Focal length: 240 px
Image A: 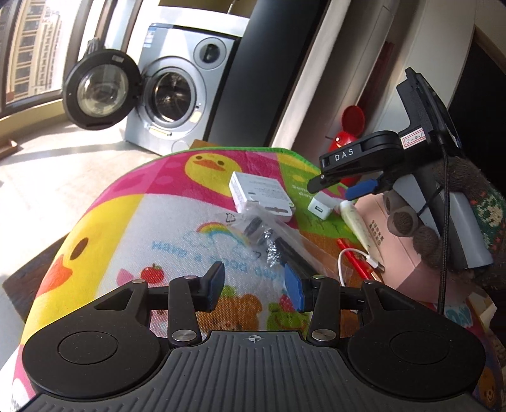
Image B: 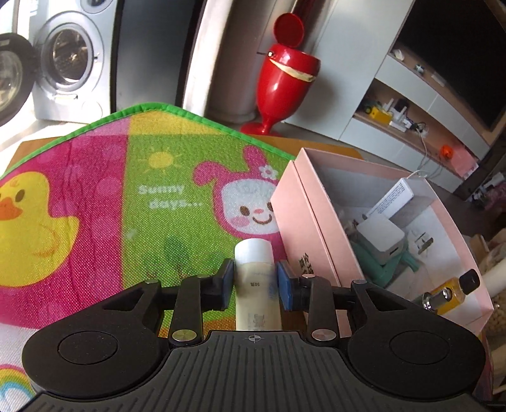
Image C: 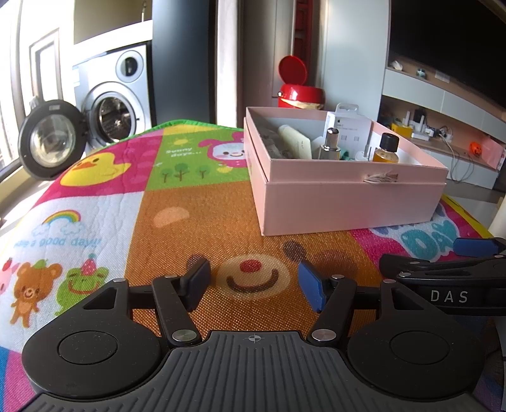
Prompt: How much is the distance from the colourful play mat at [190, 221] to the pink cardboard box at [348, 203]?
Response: 5.5 in

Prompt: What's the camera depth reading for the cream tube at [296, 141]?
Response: 10.2 in

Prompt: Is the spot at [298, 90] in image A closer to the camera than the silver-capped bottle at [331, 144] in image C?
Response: no

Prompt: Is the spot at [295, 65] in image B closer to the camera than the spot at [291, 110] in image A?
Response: yes

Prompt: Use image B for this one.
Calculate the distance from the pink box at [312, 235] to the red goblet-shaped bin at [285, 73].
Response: 36.7 in

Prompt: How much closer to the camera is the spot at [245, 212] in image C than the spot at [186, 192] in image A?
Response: 1.8 in

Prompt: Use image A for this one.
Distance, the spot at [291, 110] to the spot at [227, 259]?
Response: 42.4 in

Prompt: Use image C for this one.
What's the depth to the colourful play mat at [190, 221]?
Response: 8.3 in

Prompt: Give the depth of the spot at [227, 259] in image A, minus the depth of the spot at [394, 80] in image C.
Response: -41.4 in

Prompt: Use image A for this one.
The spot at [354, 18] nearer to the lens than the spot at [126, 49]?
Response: yes

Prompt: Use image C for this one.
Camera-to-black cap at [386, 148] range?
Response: 8.2 in

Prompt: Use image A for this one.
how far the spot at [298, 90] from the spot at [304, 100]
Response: 2.4 in

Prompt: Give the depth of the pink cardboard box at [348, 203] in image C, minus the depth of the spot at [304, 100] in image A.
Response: -34.9 in

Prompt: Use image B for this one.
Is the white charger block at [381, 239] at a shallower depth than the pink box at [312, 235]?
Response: no

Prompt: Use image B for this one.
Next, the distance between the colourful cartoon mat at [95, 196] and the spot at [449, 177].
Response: 106.4 in

